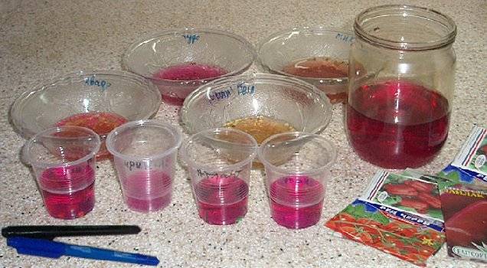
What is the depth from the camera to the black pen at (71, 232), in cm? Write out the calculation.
Opposite edges: (1, 232), (140, 232)
Physical span across the line of sight ≈ 17.7 cm
Span in the image = 140 - 1 = 139 px
Focal length ≈ 640 px
Distance = focal length · physical span / span in the image = 640 · 17.7 / 139 = 81.5 cm
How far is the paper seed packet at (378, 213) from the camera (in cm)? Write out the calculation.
Opposite edges: (325, 224), (443, 224)
Physical span across the line of sight ≈ 15.4 cm
Span in the image = 443 - 325 = 118 px
Distance = focal length · physical span / span in the image = 640 · 15.4 / 118 = 83.5 cm
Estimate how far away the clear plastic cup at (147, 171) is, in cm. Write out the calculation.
Opposite edges: (143, 120), (143, 212)
Physical span across the line of sight ≈ 12.6 cm
Span in the image = 212 - 120 = 92 px
Distance = focal length · physical span / span in the image = 640 · 12.6 / 92 = 87.7 cm
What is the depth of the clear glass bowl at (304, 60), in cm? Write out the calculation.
Opposite edges: (257, 57), (348, 57)
Physical span across the line of sight ≈ 17.4 cm
Span in the image = 348 - 257 = 91 px
Distance = focal length · physical span / span in the image = 640 · 17.4 / 91 = 122.4 cm
